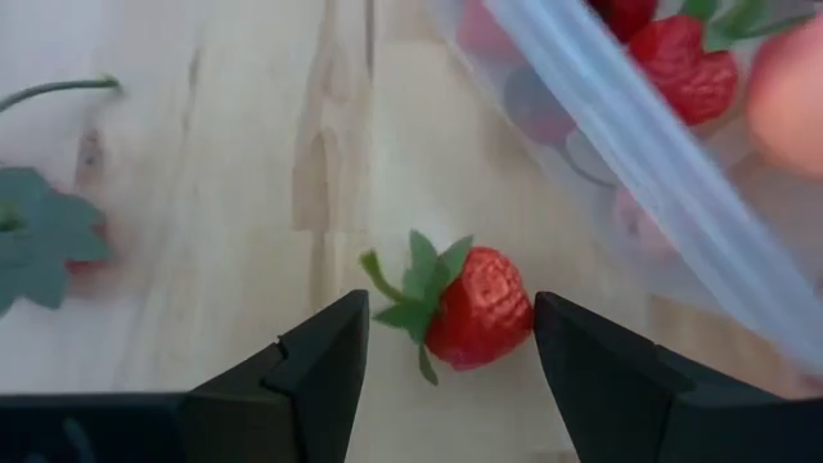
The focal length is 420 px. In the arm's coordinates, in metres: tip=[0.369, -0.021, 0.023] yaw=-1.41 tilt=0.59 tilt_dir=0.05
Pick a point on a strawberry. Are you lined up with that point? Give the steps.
Strawberry: at (479, 309)
Spot straight below the gripper: (453, 308)
Offset right in the image ≈ 0.004 m
Offset up in the image ≈ -0.001 m
Image right, in the arm's axes = (cos(yaw), sin(yaw)) = (cos(-1.41), sin(-1.41)) = (0.160, -0.987)
Image up, in the arm's axes = (-sin(yaw), cos(yaw)) = (0.987, 0.160)
Move = offset right × image right + offset up × image up = 0.004 × (0.160, -0.987) + (-0.001) × (0.987, 0.160) = (0.000, -0.004) m
Goal = tip + move = (0.369, -0.021) + (0.000, -0.004) = (0.369, -0.025) m
Length of the move = √(0.000² + (-0.004)²) = 0.004 m
Lined up (within 0.02 m)? 0.004 < 0.02, so yes
